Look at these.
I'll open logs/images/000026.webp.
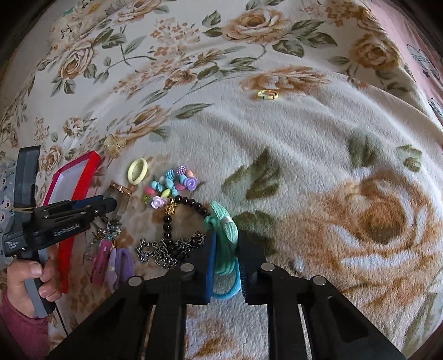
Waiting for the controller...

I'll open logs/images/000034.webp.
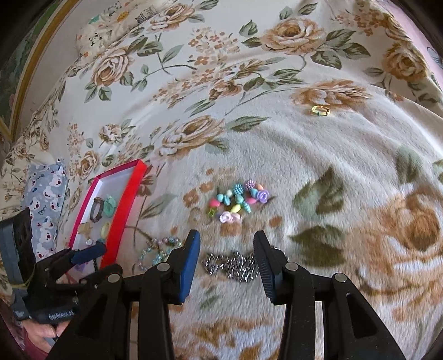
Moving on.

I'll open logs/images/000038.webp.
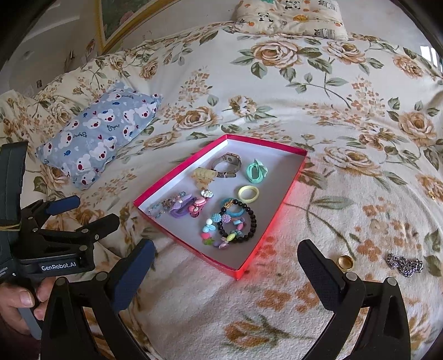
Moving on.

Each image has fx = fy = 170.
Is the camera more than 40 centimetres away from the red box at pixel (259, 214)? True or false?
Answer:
False.
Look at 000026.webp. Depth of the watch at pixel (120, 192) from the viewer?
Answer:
Approximately 21.0 centimetres.
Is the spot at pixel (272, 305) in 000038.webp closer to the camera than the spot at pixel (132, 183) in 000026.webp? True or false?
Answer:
True.
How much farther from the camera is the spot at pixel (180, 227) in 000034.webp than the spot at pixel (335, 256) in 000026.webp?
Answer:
11.5 centimetres.
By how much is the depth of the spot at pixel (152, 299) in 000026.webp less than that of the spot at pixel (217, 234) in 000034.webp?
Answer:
11.8 centimetres.
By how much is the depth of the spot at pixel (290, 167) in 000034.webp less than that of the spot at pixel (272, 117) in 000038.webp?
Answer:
34.9 centimetres.
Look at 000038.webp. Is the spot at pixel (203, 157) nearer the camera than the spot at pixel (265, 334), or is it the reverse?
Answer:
The spot at pixel (265, 334).
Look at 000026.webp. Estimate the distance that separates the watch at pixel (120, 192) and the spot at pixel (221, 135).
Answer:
Approximately 15.8 centimetres.
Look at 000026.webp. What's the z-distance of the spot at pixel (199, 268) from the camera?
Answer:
Approximately 7.8 centimetres.
